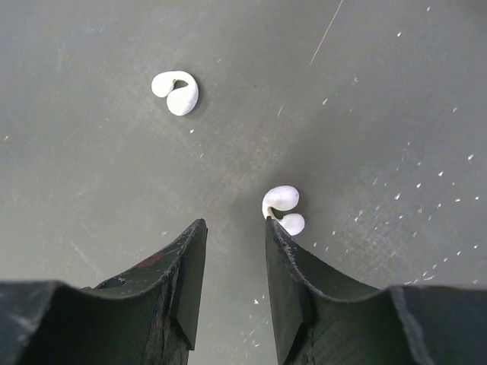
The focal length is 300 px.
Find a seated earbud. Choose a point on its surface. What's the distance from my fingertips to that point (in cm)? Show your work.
Where the fingertips would meet: pixel (235, 225), depth ~ 14.9 cm
Seated earbud: pixel (183, 98), depth ~ 16.7 cm
Forward = object depth - fingertip depth = 16.7 - 14.9 = 1.8 cm
Right of the fingertips ~ -3.0 cm
Down from the fingertips ~ -6.9 cm
Distance = sqrt(forward**2 + right**2 + down**2) = sqrt(1.8**2 + (-3.0)**2 + (-6.9)**2) = 7.7 cm
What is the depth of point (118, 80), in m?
0.187
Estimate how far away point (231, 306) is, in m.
0.188
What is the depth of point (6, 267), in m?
0.227
